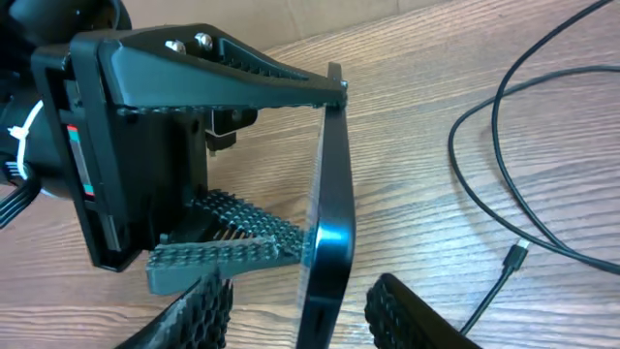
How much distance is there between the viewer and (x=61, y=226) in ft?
1.596

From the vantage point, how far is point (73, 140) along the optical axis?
0.113m

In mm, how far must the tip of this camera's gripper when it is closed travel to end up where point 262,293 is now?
260

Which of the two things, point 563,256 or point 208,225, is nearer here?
point 208,225

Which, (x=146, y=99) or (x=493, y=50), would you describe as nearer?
(x=146, y=99)

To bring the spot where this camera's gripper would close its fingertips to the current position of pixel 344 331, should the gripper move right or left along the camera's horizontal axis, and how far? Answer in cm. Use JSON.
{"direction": "right", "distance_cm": 3.5}

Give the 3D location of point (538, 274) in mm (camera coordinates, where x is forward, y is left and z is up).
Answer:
(260, -193, -85)

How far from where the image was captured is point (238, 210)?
0.181 metres

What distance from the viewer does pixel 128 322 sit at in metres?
0.373

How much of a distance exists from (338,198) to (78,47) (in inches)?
3.58

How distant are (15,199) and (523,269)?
341 mm

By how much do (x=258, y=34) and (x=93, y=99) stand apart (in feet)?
1.362

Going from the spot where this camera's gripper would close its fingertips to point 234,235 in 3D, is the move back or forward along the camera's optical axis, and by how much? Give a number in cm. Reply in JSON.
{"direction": "forward", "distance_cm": 7.4}

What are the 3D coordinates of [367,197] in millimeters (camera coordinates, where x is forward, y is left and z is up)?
(339, -65, -26)

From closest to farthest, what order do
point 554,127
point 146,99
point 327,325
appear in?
1. point 327,325
2. point 146,99
3. point 554,127

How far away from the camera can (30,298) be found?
444 mm

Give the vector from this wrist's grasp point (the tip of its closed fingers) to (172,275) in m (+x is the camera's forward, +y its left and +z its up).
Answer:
(0.048, 0.061, -0.012)

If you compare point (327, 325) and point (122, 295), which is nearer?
point (327, 325)

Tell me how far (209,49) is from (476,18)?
0.388 metres

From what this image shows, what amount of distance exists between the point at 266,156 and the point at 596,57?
371mm

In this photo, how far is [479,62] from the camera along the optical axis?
0.362m

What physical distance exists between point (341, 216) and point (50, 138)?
0.414ft

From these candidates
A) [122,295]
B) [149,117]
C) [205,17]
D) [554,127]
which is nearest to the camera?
[149,117]

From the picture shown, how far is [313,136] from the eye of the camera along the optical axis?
0.396 meters

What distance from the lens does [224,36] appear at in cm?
13.4

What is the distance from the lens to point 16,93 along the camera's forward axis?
0.128 m

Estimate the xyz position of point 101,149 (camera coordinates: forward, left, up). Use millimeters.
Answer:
(110, 72, 8)
